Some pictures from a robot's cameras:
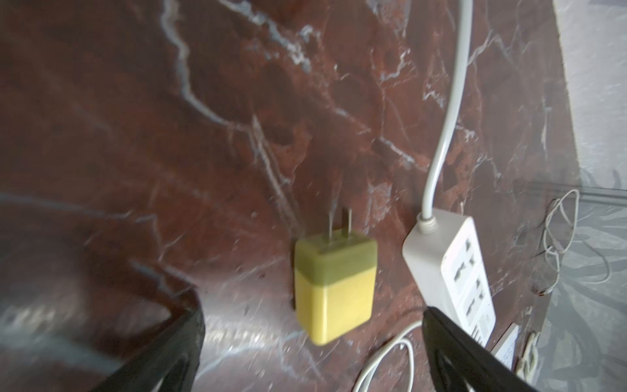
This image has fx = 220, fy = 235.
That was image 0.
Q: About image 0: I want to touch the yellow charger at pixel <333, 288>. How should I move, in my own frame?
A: 1.0 centimetres to the right, 0.4 centimetres up, 1.2 centimetres forward
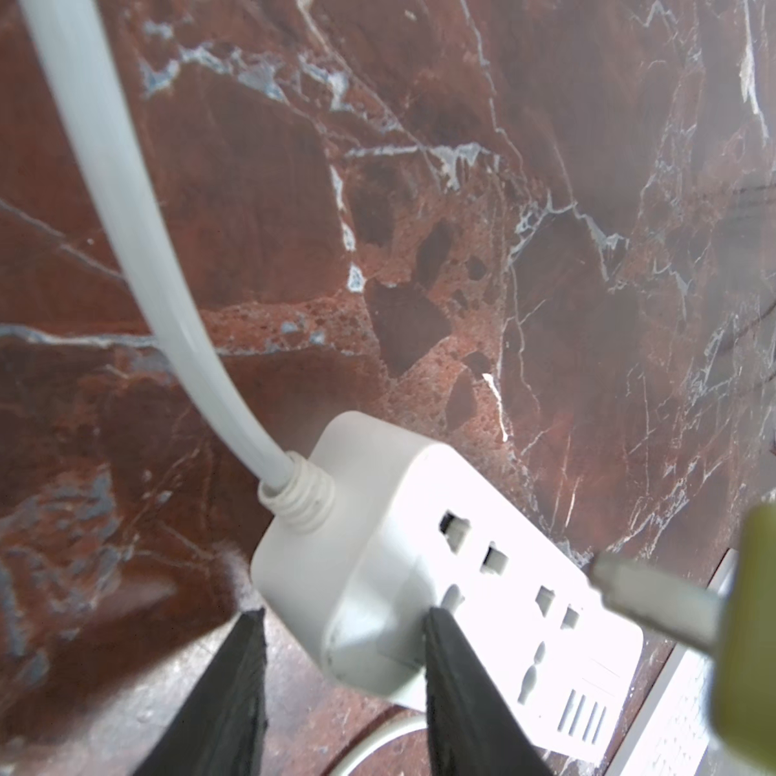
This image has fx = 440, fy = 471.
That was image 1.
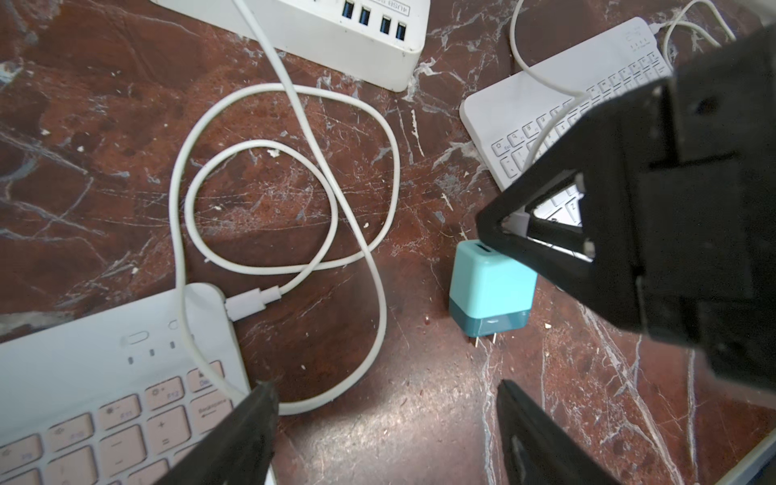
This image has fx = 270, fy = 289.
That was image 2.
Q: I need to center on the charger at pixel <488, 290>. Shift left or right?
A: right
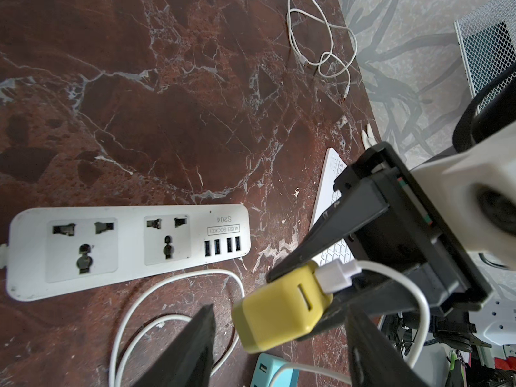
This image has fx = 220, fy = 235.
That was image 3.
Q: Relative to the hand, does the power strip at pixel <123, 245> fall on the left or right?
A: left
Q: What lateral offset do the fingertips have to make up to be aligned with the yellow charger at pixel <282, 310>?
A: 0.1 centimetres to the right
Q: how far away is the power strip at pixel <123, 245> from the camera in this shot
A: about 15.1 centimetres
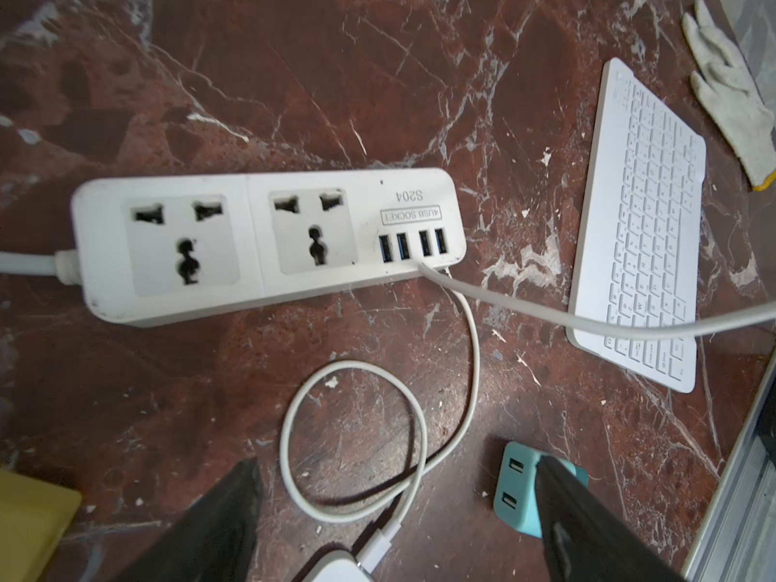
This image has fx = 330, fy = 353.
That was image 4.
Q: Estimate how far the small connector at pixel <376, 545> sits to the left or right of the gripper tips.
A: 1.0 centimetres to the left
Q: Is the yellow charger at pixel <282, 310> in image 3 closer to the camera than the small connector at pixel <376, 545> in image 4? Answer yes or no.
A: yes
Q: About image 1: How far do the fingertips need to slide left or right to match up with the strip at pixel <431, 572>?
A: 1.9 centimetres to the right
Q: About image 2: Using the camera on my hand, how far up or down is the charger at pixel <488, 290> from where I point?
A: 0.3 centimetres up
